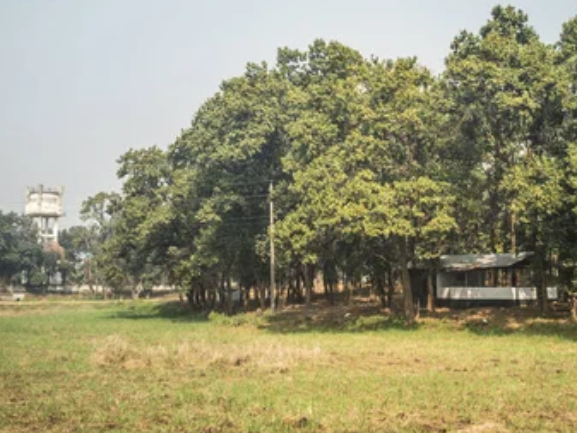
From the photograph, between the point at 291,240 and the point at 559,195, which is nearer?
the point at 559,195

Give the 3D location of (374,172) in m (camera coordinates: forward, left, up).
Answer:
(40.50, -5.31, 2.76)

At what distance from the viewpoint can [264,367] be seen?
24431 mm

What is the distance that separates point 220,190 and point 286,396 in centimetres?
3582

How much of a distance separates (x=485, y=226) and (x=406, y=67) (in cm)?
1206

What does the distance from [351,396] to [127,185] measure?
49.7 meters

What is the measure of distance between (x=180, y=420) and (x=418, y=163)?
93.8 ft

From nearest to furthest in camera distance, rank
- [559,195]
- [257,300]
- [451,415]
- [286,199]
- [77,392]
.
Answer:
[451,415] → [77,392] → [559,195] → [286,199] → [257,300]

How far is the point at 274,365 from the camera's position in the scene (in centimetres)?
2465

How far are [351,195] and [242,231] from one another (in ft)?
57.7

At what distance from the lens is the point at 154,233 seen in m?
58.6

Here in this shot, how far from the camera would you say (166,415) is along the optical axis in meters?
16.6

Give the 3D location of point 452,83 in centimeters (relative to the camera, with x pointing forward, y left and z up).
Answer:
(3973, -1013, 823)

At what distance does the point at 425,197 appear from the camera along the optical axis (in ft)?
120

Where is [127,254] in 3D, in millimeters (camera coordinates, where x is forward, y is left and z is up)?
(64920, 15169, -3516)

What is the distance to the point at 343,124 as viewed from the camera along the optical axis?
43.6 m

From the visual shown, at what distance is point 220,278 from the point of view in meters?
59.0

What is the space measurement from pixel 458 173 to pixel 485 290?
10.8 m

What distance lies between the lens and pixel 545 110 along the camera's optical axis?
125 ft

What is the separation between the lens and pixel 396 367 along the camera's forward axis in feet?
79.6

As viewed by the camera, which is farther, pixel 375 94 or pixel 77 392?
pixel 375 94

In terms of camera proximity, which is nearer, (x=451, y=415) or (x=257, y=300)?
(x=451, y=415)

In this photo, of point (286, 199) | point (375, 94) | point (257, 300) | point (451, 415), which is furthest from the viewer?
point (257, 300)
